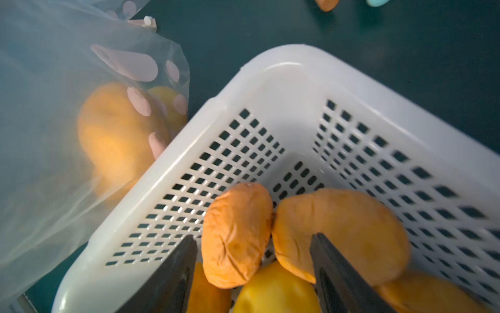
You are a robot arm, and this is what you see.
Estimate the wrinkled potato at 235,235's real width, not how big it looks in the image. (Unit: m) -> About 0.052 meters.
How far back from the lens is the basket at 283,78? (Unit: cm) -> About 11.5 centimeters.
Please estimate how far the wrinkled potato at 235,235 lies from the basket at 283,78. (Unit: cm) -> About 10.6 centimeters.
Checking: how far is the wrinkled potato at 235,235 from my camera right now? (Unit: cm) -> About 12.4 centimeters.
